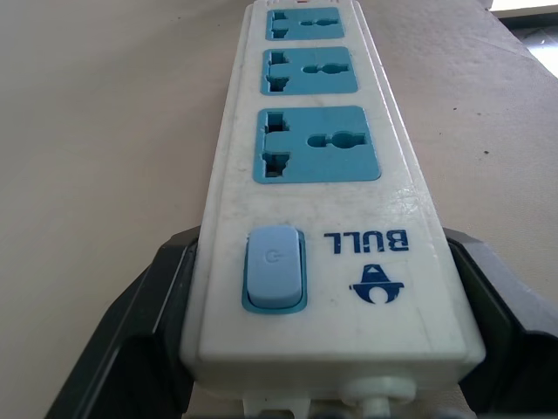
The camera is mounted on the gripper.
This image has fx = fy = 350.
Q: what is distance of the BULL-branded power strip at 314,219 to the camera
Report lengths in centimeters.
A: 7.8 cm
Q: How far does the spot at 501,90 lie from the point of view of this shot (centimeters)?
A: 16.1 cm
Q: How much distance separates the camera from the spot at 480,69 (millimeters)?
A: 174 mm
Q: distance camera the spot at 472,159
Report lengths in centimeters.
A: 13.4 cm
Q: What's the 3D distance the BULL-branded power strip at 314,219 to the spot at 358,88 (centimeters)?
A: 5.9 cm
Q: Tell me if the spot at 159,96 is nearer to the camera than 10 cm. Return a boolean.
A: false
